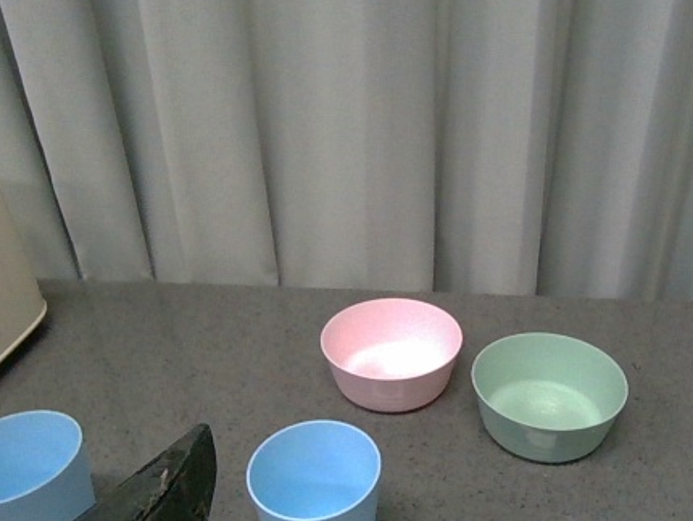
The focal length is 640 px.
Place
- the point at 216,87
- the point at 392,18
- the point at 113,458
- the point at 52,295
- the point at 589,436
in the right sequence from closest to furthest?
the point at 589,436, the point at 113,458, the point at 392,18, the point at 216,87, the point at 52,295

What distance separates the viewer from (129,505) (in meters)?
0.080

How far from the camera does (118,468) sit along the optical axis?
492 millimetres

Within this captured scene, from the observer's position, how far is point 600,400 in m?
0.490

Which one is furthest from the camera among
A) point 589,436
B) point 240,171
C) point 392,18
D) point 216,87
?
point 240,171

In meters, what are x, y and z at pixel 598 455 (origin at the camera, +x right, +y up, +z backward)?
(0.192, -0.148, -0.463)

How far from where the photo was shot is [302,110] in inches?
25.03

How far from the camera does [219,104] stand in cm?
62.7

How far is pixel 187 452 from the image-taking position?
90mm

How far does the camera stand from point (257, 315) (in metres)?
0.677

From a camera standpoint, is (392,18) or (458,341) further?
(392,18)

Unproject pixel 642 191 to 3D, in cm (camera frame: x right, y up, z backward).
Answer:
(29.8, 7.1, -62.5)

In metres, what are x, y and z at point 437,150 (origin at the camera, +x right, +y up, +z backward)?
(0.094, 0.112, -0.658)

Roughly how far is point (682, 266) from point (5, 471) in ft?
2.182

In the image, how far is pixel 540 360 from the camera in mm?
532

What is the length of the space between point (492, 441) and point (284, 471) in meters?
0.175

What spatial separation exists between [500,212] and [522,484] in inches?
11.76

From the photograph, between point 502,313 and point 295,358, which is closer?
point 295,358

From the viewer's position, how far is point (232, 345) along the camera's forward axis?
63.1 cm

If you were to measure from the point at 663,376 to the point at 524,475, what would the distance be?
18.5 centimetres

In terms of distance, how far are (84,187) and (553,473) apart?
536 millimetres

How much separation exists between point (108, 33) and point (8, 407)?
354 millimetres

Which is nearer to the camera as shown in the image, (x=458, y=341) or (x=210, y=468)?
(x=210, y=468)
